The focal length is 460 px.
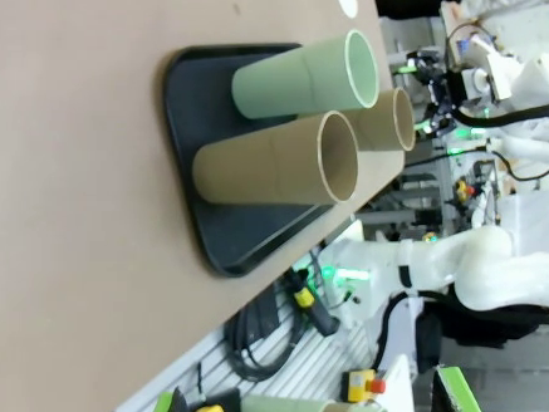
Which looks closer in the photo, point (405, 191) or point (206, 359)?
point (206, 359)

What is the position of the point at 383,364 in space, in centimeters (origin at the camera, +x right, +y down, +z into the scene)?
(32.7, 47.8, 129.6)

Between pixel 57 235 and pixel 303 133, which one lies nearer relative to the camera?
pixel 57 235

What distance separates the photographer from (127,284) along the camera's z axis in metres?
0.403

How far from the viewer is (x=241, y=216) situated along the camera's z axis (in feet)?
1.788

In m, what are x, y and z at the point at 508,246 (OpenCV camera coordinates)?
(0.465, 0.079, 0.830)

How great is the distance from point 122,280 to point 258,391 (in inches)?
19.03

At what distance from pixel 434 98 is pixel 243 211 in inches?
16.00

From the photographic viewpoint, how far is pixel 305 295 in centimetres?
86.3

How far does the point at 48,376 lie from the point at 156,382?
0.291 meters

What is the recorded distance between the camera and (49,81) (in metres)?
0.344

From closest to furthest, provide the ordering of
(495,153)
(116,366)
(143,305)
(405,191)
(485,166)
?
(116,366) < (143,305) < (495,153) < (485,166) < (405,191)

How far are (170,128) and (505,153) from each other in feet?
6.878

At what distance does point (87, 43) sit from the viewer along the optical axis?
0.375 metres

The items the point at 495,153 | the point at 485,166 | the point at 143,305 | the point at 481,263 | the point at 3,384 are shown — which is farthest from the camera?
the point at 485,166

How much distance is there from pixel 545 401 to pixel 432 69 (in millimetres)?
3559

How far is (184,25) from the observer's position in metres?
0.479

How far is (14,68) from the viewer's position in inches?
12.39

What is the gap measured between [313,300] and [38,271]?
61.8 centimetres

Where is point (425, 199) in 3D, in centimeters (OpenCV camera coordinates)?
(89.6, -4.4, 262.8)

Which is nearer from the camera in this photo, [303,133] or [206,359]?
[303,133]

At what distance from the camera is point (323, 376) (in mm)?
985

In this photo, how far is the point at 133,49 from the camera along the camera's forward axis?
42.1 centimetres
